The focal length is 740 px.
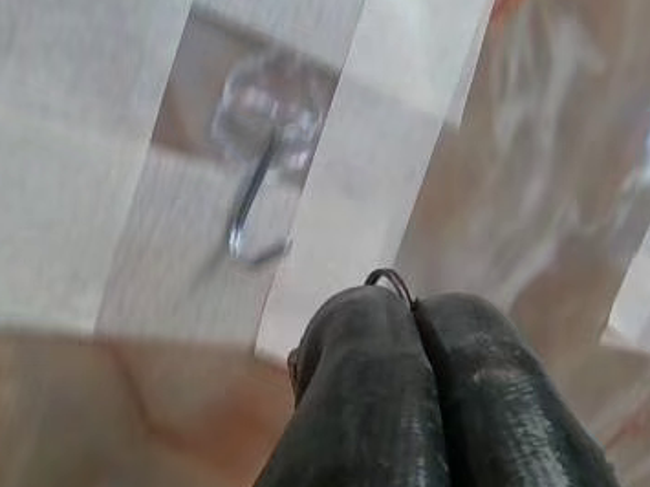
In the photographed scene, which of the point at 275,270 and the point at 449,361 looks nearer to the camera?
the point at 449,361

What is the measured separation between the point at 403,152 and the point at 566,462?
0.110 m

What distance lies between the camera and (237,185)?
13.9 centimetres

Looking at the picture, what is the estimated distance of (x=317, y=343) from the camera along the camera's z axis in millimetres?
89

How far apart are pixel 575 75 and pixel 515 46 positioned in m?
0.030

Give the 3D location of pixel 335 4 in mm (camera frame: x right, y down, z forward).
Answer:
(2, -44, 139)

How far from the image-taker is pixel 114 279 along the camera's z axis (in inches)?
5.14

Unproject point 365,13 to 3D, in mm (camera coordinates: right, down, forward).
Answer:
(8, -44, 144)

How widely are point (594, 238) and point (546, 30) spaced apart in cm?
8.0

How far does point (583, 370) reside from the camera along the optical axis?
26.1 cm

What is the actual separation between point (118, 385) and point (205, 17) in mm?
69

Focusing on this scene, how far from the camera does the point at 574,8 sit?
0.610 ft

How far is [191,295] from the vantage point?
0.142 metres

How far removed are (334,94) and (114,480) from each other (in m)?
0.089

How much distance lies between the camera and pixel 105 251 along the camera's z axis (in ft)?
0.419

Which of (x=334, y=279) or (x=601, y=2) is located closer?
(x=334, y=279)

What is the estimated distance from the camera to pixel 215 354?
15.1 cm

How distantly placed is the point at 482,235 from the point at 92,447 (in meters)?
0.110

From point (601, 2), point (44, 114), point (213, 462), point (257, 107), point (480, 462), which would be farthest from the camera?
point (601, 2)

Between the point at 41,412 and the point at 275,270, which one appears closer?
the point at 41,412

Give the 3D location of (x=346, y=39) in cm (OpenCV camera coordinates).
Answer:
(0.4, -3.9, 14.4)

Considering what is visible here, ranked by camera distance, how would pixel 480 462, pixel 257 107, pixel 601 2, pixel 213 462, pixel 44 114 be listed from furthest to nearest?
pixel 601 2, pixel 213 462, pixel 257 107, pixel 44 114, pixel 480 462

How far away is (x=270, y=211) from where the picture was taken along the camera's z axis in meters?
0.146
